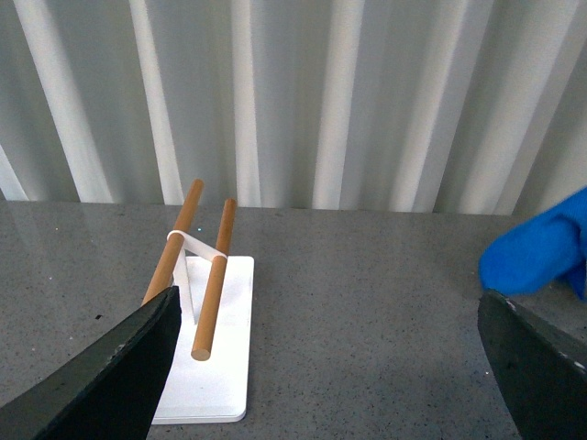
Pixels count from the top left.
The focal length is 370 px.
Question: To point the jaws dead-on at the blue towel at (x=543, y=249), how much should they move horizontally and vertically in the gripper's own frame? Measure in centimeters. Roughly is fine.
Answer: 29 right and 18 down

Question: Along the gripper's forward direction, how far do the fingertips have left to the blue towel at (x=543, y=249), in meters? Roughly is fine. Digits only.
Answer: 0.29

